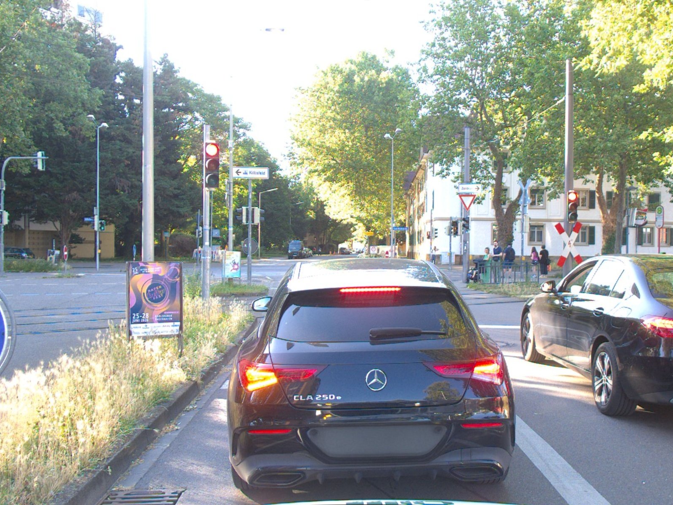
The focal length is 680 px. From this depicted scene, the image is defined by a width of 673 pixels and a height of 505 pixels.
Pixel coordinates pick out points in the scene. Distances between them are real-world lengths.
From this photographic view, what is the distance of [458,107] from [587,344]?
3683cm

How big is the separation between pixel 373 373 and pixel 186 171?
234 ft

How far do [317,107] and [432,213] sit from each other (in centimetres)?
1472

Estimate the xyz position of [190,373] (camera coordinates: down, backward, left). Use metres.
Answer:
(1.29, -7.67, 1.62)

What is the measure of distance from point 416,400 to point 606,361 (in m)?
3.44

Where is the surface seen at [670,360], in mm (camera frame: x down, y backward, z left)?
(815, -5284, -2648)

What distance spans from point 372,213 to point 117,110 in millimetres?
24143

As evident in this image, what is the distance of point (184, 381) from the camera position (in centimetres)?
729

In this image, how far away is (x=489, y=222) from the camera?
190ft

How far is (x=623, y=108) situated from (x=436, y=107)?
11.0m

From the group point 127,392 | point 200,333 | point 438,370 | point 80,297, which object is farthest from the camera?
point 80,297

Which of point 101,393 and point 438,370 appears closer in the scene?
point 438,370

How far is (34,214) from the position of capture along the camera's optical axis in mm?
65764

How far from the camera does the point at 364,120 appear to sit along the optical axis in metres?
63.7

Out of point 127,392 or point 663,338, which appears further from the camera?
point 127,392

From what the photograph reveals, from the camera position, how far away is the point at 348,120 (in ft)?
208

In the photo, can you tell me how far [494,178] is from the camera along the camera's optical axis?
4689cm

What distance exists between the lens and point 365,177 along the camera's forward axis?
63.5 metres

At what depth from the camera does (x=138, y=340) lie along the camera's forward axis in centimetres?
811

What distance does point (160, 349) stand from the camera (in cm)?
745

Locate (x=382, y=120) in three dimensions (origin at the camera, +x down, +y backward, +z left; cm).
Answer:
(-1130, -6108, -411)

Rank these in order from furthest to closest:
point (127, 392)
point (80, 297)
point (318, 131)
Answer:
point (318, 131) → point (80, 297) → point (127, 392)

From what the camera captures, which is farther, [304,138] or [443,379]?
[304,138]
